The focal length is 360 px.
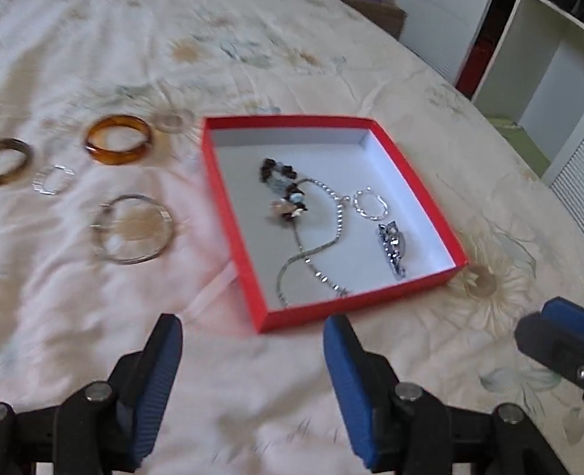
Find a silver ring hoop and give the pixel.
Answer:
(370, 202)

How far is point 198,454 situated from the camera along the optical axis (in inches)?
7.62

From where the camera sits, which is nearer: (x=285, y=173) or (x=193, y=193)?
(x=193, y=193)

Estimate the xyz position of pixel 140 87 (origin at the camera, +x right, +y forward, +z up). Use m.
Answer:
(-0.194, 0.413, 0.195)

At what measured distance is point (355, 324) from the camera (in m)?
0.271

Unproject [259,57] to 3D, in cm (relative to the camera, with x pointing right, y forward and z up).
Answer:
(-4.7, 53.0, 28.7)

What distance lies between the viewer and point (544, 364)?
0.382 feet

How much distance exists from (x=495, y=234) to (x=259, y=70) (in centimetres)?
39.5

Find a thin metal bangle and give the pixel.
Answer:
[134,228]

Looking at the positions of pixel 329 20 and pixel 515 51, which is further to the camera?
pixel 515 51

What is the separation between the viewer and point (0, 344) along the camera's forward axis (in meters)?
0.196

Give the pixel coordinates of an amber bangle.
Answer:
(118,139)

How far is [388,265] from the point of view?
32.8 centimetres

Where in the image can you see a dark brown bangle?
(0,162)

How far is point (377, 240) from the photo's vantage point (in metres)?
0.344

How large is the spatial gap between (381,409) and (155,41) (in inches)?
24.22

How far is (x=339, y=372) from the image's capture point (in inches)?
3.98

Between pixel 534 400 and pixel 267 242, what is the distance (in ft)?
0.982

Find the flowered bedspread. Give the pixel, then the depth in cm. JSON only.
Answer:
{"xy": [81, 36], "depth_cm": 48.9}

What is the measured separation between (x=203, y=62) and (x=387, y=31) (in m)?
1.523

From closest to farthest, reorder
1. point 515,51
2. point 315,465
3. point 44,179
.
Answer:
point 315,465 → point 44,179 → point 515,51

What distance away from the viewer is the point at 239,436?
20.7 cm

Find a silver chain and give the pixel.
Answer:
(305, 254)
